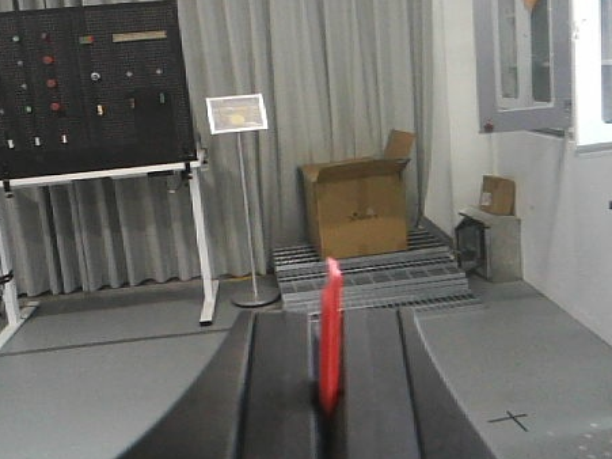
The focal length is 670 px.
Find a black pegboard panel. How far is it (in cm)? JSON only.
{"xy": [76, 79], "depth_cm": 312.6}
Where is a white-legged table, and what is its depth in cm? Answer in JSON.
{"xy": [107, 173], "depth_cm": 320.2}
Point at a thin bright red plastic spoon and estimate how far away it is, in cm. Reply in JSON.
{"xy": [334, 344], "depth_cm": 9.1}
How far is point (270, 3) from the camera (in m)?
3.839
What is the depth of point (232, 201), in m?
3.960
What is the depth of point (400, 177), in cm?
352.5
